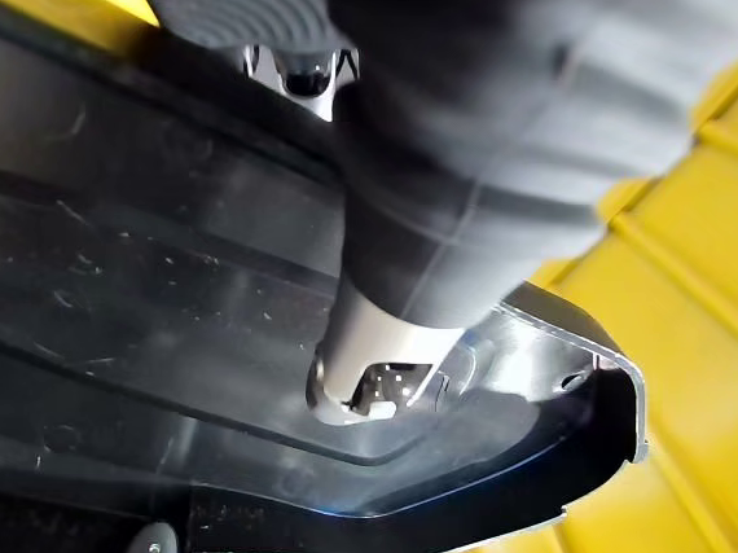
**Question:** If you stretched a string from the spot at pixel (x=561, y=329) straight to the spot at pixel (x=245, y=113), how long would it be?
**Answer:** about 11.6 cm

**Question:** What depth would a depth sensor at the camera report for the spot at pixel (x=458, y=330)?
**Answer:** about 7.9 cm

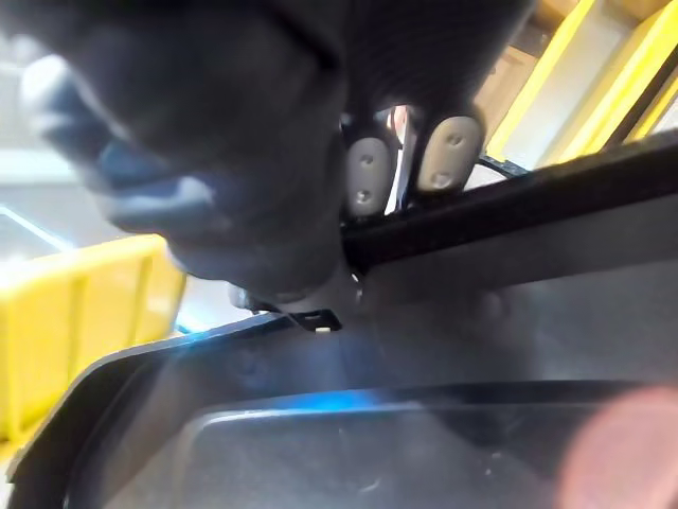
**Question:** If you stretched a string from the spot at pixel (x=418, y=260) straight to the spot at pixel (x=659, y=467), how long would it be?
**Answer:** about 9.7 cm

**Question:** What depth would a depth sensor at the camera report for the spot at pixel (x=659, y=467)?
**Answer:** about 9.4 cm

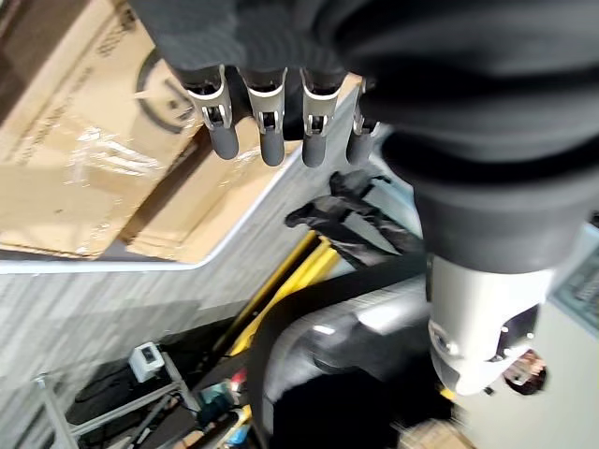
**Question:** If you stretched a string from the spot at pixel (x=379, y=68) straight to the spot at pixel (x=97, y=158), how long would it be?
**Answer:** about 22.1 cm

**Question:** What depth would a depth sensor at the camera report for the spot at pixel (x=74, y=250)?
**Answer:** about 24.5 cm

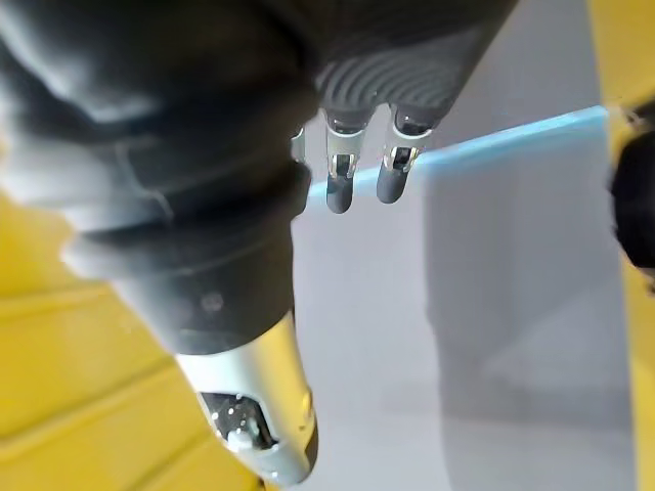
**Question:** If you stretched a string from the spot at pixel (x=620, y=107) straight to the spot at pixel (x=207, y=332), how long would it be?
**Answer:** about 33.3 cm

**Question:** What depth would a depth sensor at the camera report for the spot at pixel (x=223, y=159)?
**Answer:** about 4.2 cm

